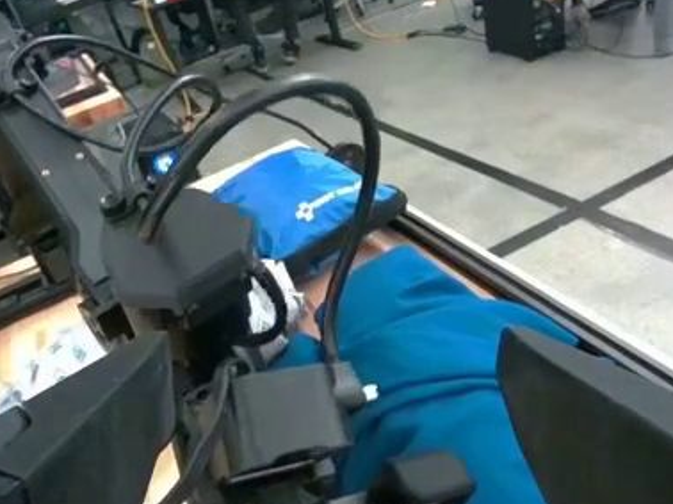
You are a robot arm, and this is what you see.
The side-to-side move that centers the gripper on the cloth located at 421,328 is 0.08 m right.
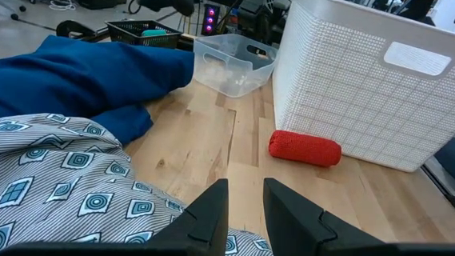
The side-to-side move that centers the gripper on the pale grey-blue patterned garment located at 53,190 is 0.12 m left.
